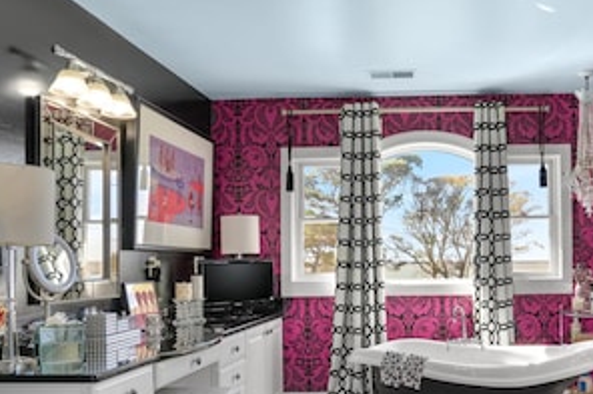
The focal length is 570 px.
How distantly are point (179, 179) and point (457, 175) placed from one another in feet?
7.69

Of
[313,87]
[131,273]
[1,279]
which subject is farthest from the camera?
[313,87]

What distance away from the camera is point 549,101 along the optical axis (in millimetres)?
4805

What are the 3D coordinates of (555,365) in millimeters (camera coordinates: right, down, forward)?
(1658, 1079, 3340)

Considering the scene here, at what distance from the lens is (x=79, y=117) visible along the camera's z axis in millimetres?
3696

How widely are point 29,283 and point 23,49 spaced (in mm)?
1157

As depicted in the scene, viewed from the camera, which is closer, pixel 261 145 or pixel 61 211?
pixel 61 211

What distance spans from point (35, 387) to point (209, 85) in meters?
3.17

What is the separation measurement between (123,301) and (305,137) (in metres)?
2.21

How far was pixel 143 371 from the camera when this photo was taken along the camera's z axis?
2.74 m

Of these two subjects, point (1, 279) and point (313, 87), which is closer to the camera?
point (1, 279)

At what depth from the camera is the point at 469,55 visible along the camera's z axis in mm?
4001

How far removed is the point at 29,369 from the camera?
2.61m

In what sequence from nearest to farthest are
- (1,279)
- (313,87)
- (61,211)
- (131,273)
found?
1. (1,279)
2. (61,211)
3. (131,273)
4. (313,87)

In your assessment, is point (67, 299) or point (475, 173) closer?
point (67, 299)

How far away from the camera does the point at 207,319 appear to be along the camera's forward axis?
4459 mm

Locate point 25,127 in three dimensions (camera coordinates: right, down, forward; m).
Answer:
(-1.29, -0.32, 3.32)

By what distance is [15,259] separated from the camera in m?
2.96

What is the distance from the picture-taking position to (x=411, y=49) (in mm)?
3986

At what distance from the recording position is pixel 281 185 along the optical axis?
5.38 metres

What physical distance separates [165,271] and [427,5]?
271cm

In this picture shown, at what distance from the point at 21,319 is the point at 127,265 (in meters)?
1.06

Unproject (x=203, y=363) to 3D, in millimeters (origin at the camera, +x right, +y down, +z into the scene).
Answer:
(-499, 951, 3371)
